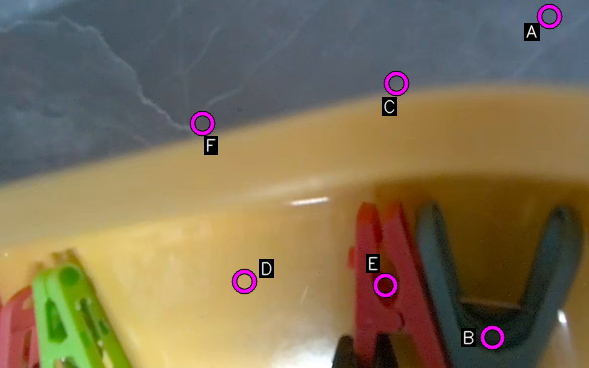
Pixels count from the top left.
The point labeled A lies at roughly 70 mm from the camera.
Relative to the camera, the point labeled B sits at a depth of 74 mm.
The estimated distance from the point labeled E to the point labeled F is 69 mm.
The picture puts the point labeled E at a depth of 85 mm.
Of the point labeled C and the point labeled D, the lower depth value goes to the point labeled C.
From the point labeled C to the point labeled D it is 69 mm.
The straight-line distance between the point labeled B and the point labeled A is 72 mm.
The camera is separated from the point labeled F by 107 mm.
